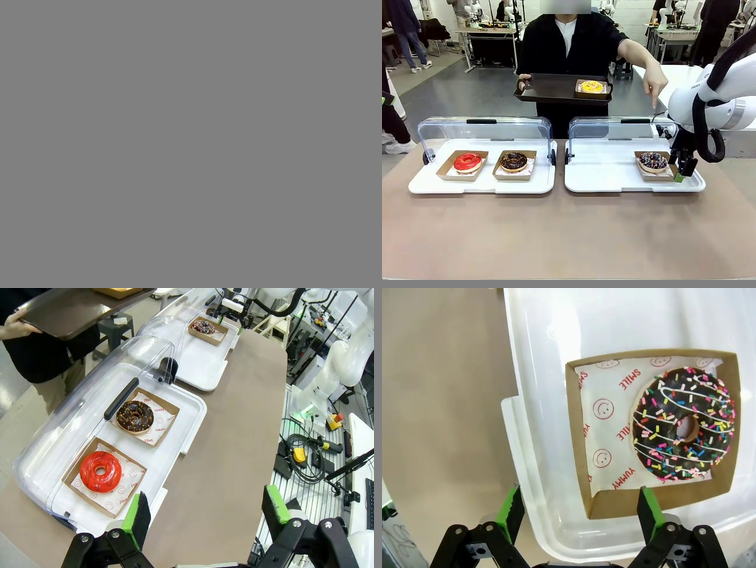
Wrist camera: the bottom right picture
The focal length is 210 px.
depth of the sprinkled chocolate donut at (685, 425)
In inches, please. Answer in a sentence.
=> The sprinkled chocolate donut at (685, 425) lies at roughly 6.2 inches from the camera.
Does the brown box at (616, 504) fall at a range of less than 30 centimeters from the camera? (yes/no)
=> Yes.
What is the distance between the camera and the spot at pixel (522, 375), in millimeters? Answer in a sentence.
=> Relative to the camera, the spot at pixel (522, 375) sits at a depth of 163 millimeters.
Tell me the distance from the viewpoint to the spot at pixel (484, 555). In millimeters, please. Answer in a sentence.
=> The range from the camera to the spot at pixel (484, 555) is 94 millimeters.
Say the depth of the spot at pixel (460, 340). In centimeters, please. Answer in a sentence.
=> The spot at pixel (460, 340) appears at a camera distance of 17.5 centimeters.
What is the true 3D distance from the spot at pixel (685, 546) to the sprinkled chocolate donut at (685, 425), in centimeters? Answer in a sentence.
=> Measured in 3D, the distance from the spot at pixel (685, 546) to the sprinkled chocolate donut at (685, 425) is 10.7 centimeters.
